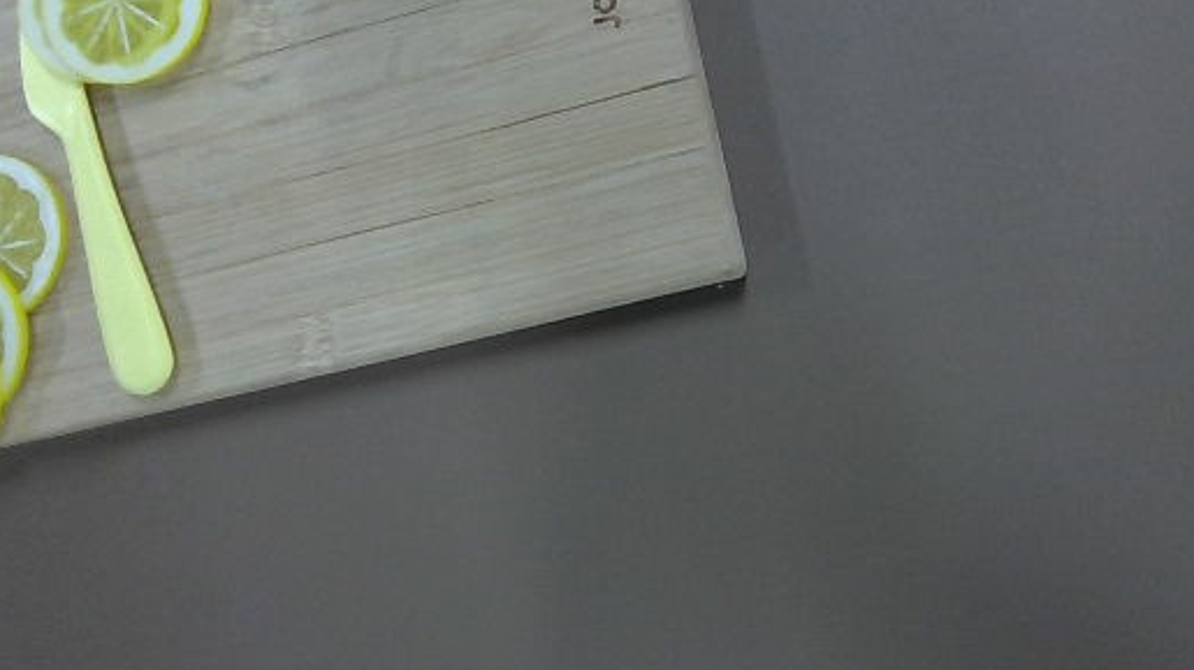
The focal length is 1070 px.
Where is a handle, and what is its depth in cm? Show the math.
Location: (137, 341)
Endpoints: (67, 135), (153, 392)
Apparent size = √((153 - 67)² + (392 - 135)²) = 271 px
Physical size ≈ 9.5 cm
Distance = focal length · physical size / apparent size = 1070 · 9.5 / 271 = 37.5 cm
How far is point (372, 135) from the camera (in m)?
0.357
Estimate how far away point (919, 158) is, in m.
0.340
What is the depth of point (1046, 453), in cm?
32.8
